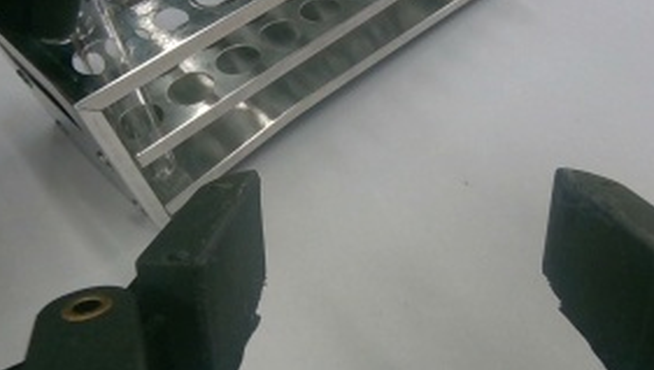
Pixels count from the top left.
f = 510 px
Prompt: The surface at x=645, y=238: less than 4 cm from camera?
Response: no

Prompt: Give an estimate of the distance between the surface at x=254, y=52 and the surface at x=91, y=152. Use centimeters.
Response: 7.9 cm

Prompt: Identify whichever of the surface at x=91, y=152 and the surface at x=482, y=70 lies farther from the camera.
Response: the surface at x=482, y=70

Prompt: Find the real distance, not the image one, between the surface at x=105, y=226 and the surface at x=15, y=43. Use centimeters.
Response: 7.7 cm

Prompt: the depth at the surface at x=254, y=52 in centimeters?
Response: 21.2 cm

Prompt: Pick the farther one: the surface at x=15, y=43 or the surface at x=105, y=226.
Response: the surface at x=105, y=226

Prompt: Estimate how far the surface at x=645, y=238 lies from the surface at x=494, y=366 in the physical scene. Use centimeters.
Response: 10.8 cm

